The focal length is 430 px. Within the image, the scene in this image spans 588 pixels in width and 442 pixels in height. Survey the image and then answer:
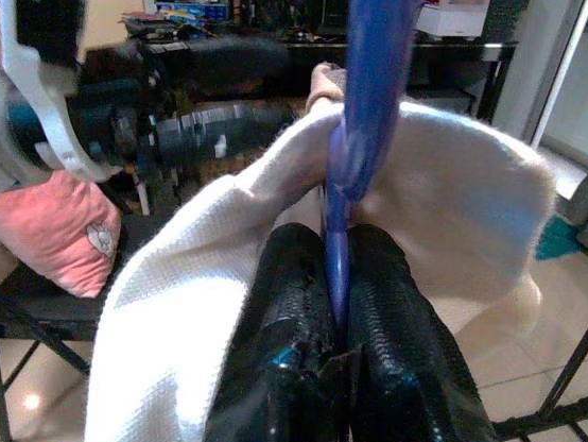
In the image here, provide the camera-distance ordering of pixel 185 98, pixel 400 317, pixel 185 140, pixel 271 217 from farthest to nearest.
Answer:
pixel 185 98
pixel 185 140
pixel 271 217
pixel 400 317

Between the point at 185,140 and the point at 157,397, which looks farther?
the point at 185,140

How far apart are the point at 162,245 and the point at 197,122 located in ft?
0.403

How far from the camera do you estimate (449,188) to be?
0.275 feet

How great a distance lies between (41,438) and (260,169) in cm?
112.3

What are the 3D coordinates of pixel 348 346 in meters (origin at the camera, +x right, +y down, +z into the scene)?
(0.009, 0.020, 0.066)

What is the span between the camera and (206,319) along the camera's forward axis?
7.8 cm

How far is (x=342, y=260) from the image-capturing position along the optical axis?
7.7 cm

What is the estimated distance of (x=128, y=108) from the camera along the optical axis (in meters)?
0.196

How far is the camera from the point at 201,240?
0.081 meters

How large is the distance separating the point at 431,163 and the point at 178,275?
5.3 centimetres

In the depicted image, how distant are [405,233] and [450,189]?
1.6cm

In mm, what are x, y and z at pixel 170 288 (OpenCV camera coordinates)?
(-23, 13, 81)

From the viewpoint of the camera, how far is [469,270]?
10.0 cm

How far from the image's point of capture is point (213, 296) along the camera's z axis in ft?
0.262

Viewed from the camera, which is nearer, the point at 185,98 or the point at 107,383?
the point at 107,383

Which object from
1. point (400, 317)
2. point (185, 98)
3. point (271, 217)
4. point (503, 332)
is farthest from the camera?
point (185, 98)

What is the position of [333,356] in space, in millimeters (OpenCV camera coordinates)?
(6, 20, 63)

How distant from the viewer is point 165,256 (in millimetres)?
81

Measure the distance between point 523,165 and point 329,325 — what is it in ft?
0.141

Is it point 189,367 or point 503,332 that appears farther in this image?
point 503,332

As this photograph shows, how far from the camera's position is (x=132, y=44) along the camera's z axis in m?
0.209

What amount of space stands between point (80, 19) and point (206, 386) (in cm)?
17.2
